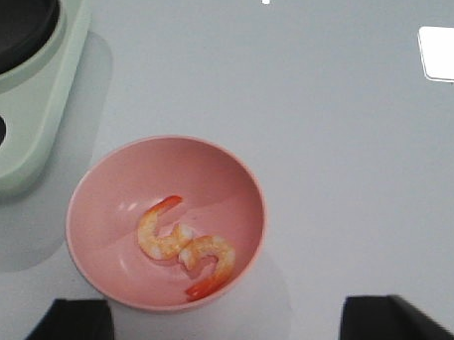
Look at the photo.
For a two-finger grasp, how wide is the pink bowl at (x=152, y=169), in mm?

133

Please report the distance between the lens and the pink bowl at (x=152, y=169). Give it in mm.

374

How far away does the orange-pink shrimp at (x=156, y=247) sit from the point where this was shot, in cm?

37.0

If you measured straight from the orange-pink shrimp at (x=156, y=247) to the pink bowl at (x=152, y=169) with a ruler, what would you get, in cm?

6.0

